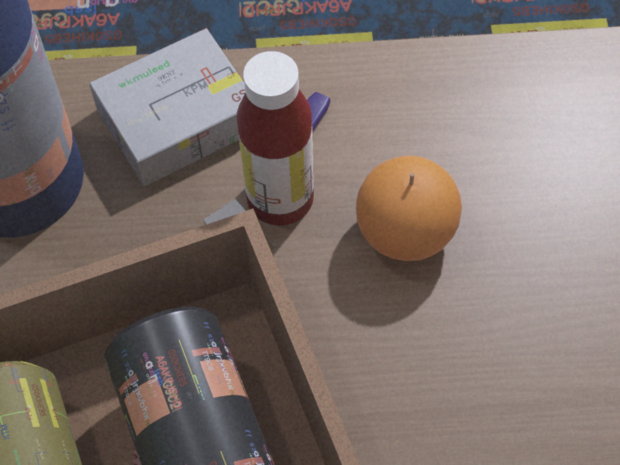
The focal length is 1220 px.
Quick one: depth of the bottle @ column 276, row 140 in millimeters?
about 688 millimeters

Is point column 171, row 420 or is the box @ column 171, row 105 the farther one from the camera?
the box @ column 171, row 105

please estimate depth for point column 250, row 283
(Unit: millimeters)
about 750 millimeters

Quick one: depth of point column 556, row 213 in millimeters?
about 774 millimeters

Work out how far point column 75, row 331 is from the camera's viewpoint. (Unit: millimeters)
about 720 millimeters

